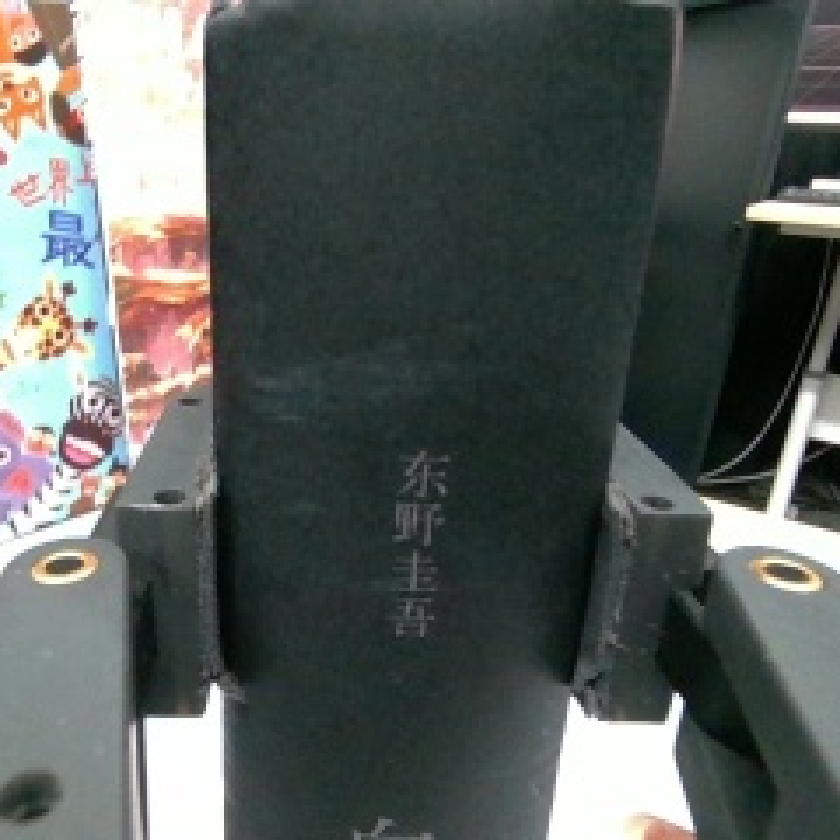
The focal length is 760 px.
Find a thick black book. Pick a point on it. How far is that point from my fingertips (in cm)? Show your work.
Where the fingertips would meet: pixel (377, 464), depth ≈ 11.2 cm
Thick black book: pixel (439, 127), depth ≈ 6.6 cm
Forward = object depth − fingertip depth = 6.6 − 11.2 = -4.6 cm
Right of the fingertips ≈ 0.2 cm
Down from the fingertips ≈ -3.2 cm
Straight-line distance = √(forward² + right² + down²) = √((-4.6)² + 0.2² + (-3.2)²) = 5.6 cm
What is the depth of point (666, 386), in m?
1.589
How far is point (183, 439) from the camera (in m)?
0.091
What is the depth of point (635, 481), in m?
0.081
